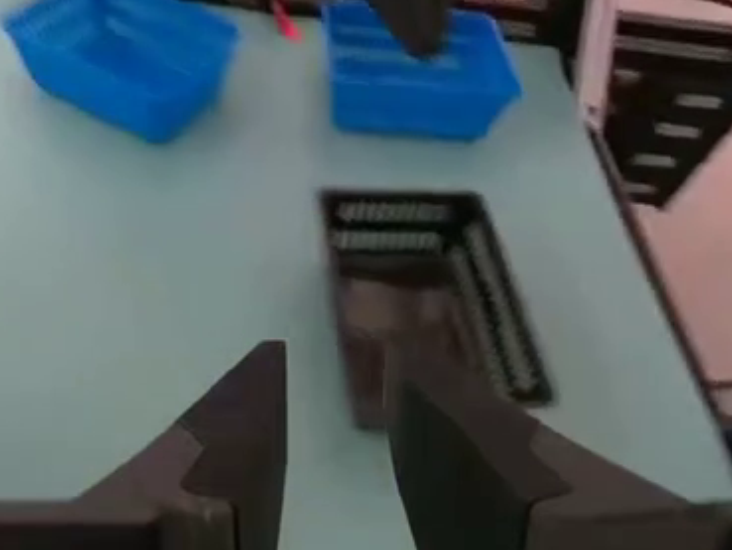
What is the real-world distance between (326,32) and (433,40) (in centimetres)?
31.5

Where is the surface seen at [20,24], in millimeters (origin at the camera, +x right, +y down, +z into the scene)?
(-269, -195, 463)

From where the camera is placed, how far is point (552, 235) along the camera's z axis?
524 mm

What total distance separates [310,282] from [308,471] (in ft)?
0.426

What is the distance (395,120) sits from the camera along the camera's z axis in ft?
1.766

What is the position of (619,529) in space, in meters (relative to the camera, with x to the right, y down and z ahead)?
(0.018, 0.018, 0.049)

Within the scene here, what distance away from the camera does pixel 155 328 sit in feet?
1.286

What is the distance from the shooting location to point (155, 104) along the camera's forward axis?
451 mm

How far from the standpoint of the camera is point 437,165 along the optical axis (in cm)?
54.6

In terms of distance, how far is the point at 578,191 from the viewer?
56.3cm

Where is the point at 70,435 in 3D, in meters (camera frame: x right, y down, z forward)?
(-0.164, 0.089, 0.340)

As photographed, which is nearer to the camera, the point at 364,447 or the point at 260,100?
the point at 364,447

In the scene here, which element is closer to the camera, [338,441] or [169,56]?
[338,441]

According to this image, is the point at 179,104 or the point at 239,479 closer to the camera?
the point at 239,479

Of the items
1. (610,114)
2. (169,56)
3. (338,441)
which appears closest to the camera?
(338,441)

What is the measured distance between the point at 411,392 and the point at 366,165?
449 mm

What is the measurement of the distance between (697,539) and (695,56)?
0.753 metres

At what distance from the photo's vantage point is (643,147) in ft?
2.561

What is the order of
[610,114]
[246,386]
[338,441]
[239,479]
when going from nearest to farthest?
[239,479]
[246,386]
[338,441]
[610,114]

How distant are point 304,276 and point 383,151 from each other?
0.154 m

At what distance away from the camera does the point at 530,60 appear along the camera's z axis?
681mm

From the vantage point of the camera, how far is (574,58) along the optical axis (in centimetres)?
66.6

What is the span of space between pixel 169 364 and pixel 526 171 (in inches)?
13.60
